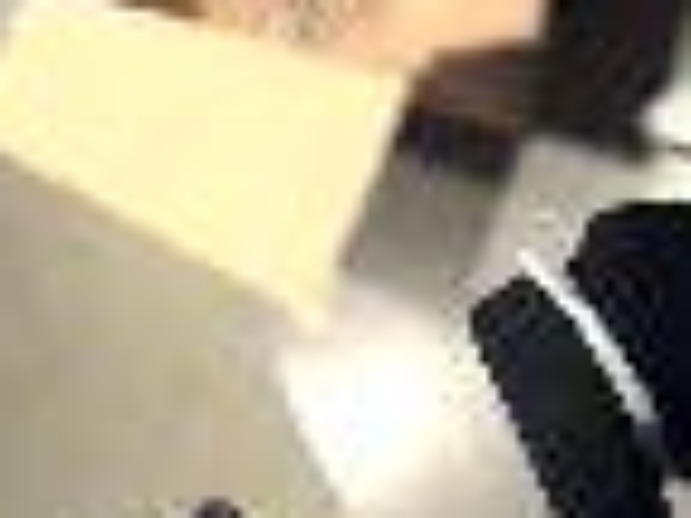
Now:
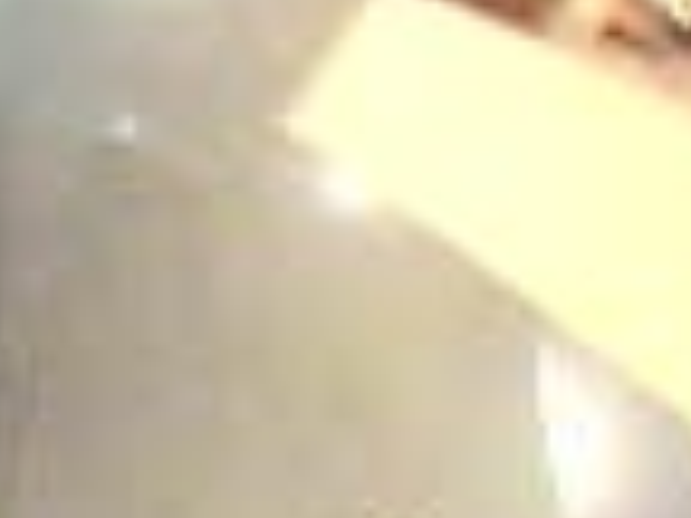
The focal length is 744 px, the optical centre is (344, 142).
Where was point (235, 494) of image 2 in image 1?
[111, 509]
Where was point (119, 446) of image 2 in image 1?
out of view
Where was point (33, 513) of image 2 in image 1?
out of view
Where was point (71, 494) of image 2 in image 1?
out of view
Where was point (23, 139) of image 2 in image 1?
out of view
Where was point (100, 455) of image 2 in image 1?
out of view
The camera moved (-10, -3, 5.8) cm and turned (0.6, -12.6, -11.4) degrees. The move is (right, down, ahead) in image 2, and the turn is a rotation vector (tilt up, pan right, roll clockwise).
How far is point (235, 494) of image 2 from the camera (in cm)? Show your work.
Match in image 1: (111, 509)
Lens distortion: too large to triangulate
Estimated depth ≈ 164.4 cm
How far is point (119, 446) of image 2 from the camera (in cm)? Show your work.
Match in image 1: out of view, so can't triangulate
Estimated depth ≈ 194.9 cm
